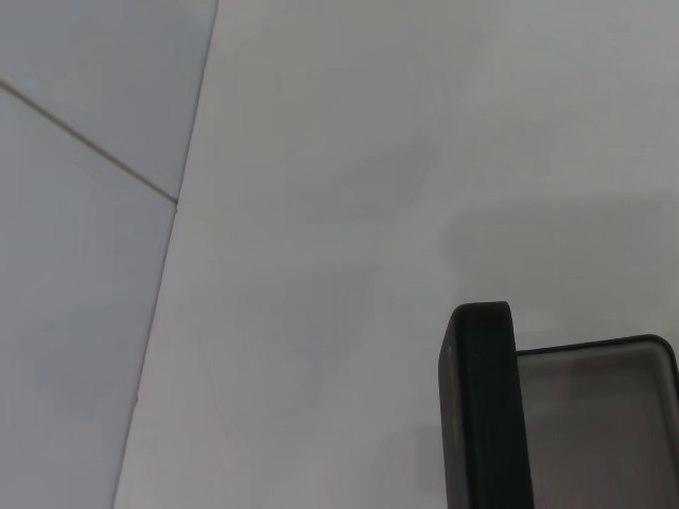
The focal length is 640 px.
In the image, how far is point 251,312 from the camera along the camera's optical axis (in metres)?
0.37

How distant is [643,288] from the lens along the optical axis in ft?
0.90

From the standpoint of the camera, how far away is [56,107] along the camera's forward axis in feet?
1.17

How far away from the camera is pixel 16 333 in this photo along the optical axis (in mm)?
323

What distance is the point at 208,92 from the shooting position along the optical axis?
478 mm

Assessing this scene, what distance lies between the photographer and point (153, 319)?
0.41 meters

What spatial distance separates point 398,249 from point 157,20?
237mm

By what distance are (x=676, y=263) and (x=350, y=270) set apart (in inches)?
6.12

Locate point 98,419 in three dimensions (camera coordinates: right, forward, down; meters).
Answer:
(-0.130, 0.362, 0.090)

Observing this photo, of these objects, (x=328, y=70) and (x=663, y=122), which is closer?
(x=663, y=122)

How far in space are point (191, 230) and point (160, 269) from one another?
0.105ft

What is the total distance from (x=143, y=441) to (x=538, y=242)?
9.89 inches

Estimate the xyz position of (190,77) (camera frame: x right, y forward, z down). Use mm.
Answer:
(-100, 458, -127)

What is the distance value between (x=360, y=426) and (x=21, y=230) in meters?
0.20

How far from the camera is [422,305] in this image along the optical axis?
1.063 feet

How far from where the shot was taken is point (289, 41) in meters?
0.45

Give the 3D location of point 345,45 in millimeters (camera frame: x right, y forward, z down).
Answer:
(8, 417, -137)

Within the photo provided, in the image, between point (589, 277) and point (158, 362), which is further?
point (158, 362)

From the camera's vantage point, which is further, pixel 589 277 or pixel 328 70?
pixel 328 70

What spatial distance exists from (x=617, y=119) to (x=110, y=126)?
0.28 metres

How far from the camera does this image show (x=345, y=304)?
34.7 centimetres
